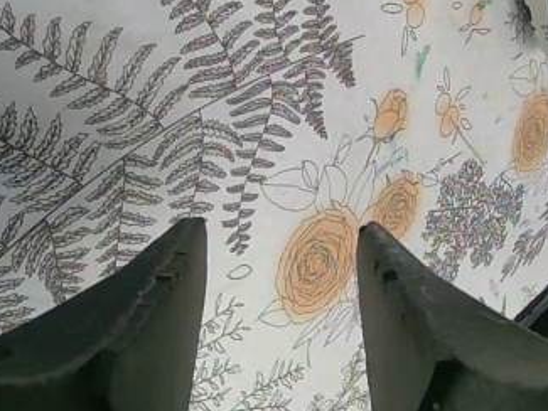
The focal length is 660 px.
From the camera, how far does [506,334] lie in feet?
0.283

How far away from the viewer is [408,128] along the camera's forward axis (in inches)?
9.38

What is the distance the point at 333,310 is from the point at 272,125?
0.082 metres

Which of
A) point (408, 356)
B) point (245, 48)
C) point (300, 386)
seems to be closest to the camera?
point (408, 356)

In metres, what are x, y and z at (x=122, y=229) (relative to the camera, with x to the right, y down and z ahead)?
(-0.038, 0.006, 0.167)

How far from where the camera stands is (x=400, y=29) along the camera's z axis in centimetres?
21.6

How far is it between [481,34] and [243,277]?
0.447 ft

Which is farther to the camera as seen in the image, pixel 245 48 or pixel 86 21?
pixel 245 48

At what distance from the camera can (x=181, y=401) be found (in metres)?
0.127

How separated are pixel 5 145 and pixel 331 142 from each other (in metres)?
0.104

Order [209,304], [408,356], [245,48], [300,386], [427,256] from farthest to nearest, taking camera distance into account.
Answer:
[427,256] → [300,386] → [209,304] → [245,48] → [408,356]

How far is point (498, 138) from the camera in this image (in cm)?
28.6

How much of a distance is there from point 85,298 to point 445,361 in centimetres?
5.3

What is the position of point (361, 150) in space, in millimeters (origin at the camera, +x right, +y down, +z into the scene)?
(30, -19, 223)

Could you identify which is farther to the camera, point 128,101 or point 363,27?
point 363,27

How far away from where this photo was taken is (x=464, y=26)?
24.2 centimetres

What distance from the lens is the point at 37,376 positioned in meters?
0.064

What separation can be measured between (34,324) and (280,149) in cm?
11.6

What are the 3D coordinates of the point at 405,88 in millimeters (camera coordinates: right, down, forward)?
(47, -42, 229)

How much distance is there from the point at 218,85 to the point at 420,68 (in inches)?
3.59

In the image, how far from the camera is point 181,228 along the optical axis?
14.1 centimetres

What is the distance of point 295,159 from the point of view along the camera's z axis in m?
0.202

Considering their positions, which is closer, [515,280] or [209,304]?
[209,304]
